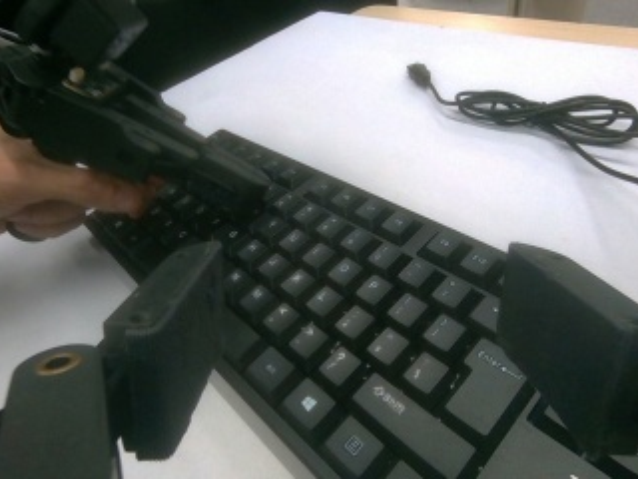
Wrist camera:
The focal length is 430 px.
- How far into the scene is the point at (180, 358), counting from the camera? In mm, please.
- 75 millimeters
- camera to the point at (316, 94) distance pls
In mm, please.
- 406 millimeters
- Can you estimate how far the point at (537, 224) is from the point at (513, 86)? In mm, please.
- 165 millimeters
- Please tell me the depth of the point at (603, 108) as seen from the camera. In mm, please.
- 272 millimeters
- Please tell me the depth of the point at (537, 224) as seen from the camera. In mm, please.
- 236 millimeters
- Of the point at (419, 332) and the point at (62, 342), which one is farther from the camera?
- The point at (62, 342)
